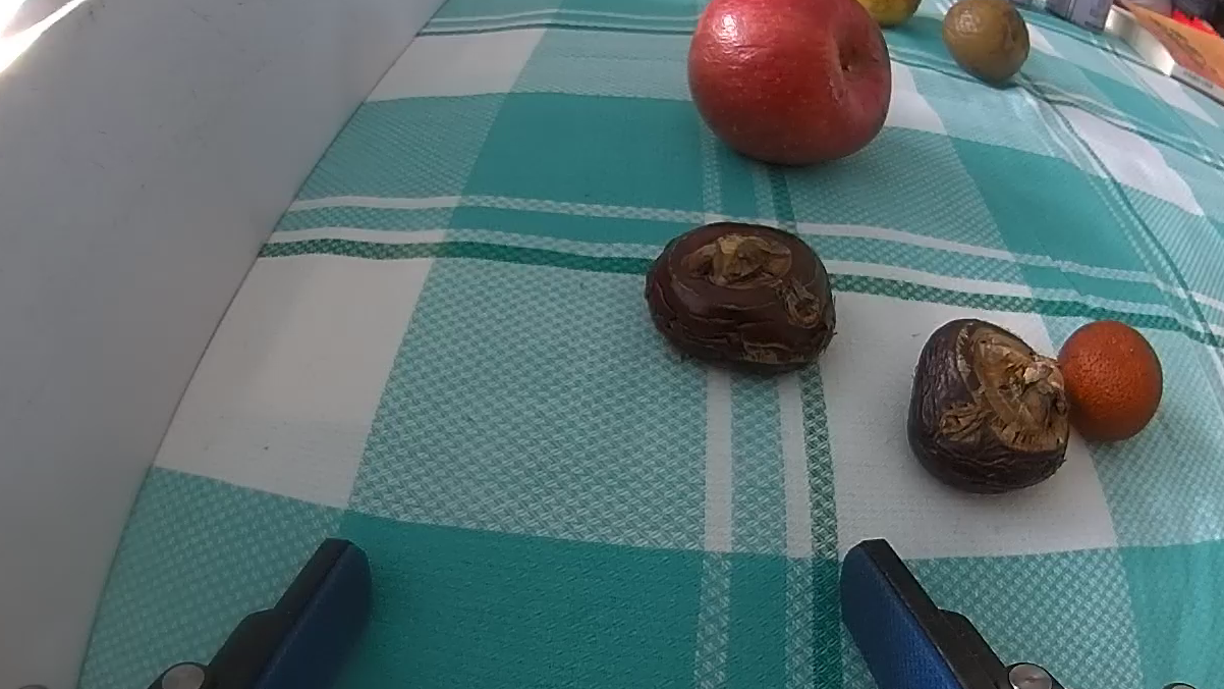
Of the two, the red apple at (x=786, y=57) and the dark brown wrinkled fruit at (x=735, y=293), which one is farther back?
red apple

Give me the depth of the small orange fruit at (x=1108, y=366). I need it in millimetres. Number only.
115

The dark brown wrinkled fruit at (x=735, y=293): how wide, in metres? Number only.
0.04

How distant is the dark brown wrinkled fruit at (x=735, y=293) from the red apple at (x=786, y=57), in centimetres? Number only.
8

